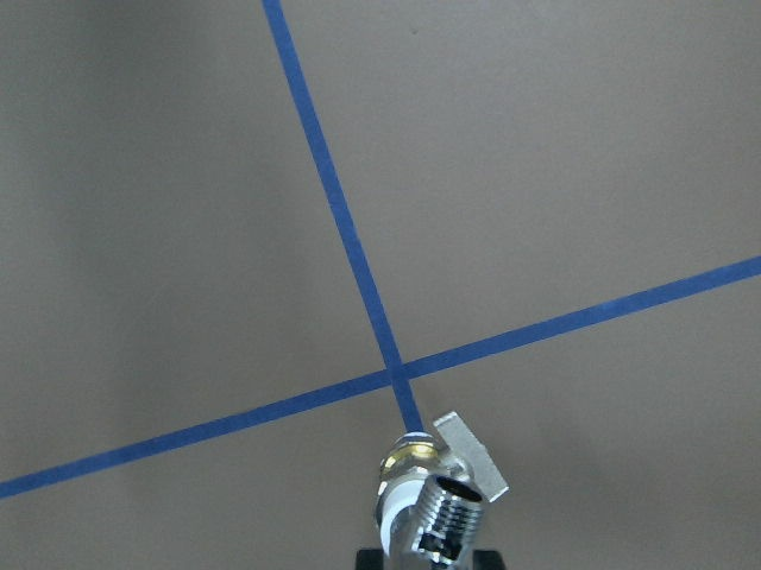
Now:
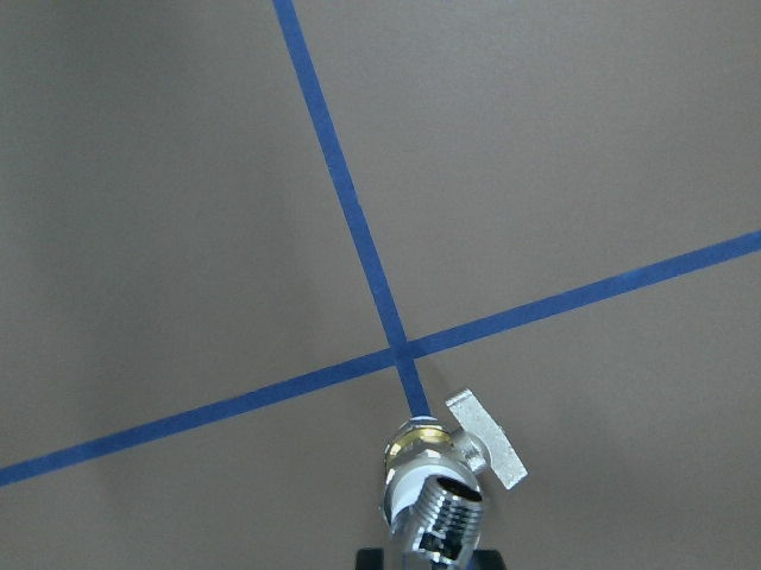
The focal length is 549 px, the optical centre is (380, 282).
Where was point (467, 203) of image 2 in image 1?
[458, 237]
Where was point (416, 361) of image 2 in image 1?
[411, 382]
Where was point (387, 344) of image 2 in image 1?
[383, 366]
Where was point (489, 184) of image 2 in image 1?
[478, 220]
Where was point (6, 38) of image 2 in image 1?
[41, 85]
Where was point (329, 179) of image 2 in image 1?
[332, 215]
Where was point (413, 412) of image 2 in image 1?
[407, 428]
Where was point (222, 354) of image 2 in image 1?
[234, 373]
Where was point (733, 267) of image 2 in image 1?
[705, 299]
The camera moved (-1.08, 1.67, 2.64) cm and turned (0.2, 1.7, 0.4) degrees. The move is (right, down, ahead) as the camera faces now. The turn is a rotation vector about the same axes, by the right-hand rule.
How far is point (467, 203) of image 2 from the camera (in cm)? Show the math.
In image 1: (458, 237)
Lens distortion: small
Corrected for the turn = (458, 237) rotated by (-0.2, -1.7, -0.4) degrees = (441, 239)
Disparity in y = 239 - 203 = 36 px
Pixels from centre = 239 - 282 = -43 px
Depth = (focal length · move down - pixels from centre · move ahead) / disparity = (549 · 1.67 - (-43) · 2.64) / 36 = (916.83 - (-113.52)) / 36 = 1030.35 / 36 = 28.6 cm
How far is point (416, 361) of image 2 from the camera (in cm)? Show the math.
In image 1: (411, 382)
Lens distortion: small
Corrected for the turn = (411, 382) rotated by (-0.2, -1.7, -0.4) degrees = (395, 384)
Disparity in y = 384 - 361 = 23 px
Pixels from centre = 384 - 282 = 102 px
Depth = (focal length · move down - pixels from centre · move ahead) / disparity = (549 · 1.67 - 102 · 2.64) / 23 = (916.83 - 269.28) / 23 = 647.55 / 23 = 28.2 cm
